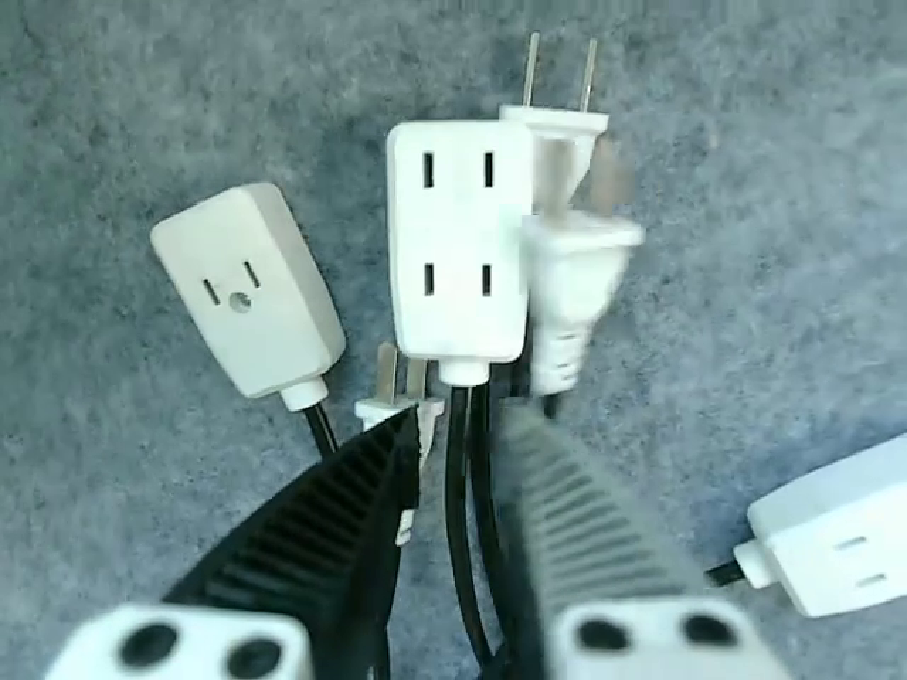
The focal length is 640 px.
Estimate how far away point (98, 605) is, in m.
0.22
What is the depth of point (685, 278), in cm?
16.5
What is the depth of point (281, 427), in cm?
19.3
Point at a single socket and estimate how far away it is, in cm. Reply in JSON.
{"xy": [248, 291], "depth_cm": 15.3}
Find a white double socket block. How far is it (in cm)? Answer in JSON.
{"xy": [442, 241], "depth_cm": 13.5}
